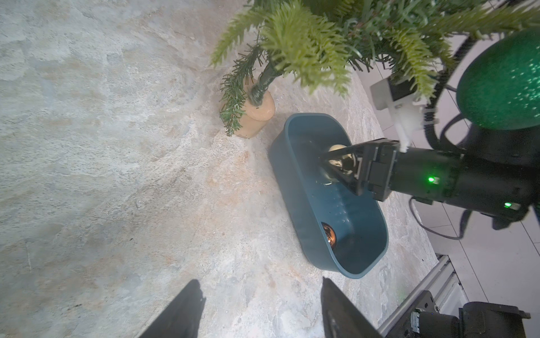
**Question:** In this photo, does the spot at pixel (x=400, y=315) lie less than 6 inches from the point the shot was taken from? (Y/N)
**Answer:** N

**Question:** What's the distance from my viewpoint to the spot at pixel (x=202, y=103), in inches?
**Answer:** About 11.5 inches

**Question:** which one is more distant the spot at pixel (x=287, y=269) or the spot at pixel (x=54, y=110)
**Answer:** The spot at pixel (x=287, y=269)

**Question:** How far into the scene is the spot at pixel (x=381, y=282), counting from the camera, in inches?
**Answer:** About 14.9 inches

**Question:** Camera-to-spot at pixel (x=416, y=270) range, in inches?
**Answer:** About 18.1 inches

**Question:** Using depth, how far is the spot at pixel (x=208, y=108) from the spot at pixel (x=54, y=110), in inches?
**Answer:** About 6.7 inches

**Question:** Could you tell me how far apart the spot at pixel (x=381, y=282) and the spot at pixel (x=416, y=270) really are, in inches?
**Answer:** About 6.3 inches

